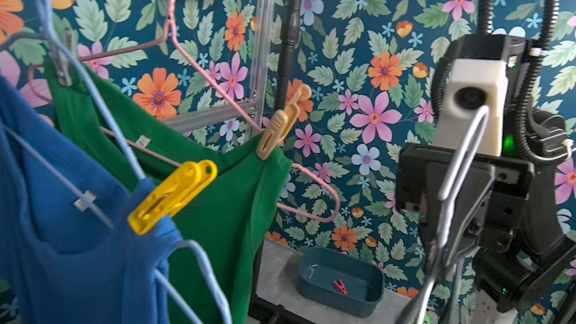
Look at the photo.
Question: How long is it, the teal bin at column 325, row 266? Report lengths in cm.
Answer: 26.2 centimeters

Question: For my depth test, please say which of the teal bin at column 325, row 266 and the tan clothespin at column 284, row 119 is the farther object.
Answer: the teal bin

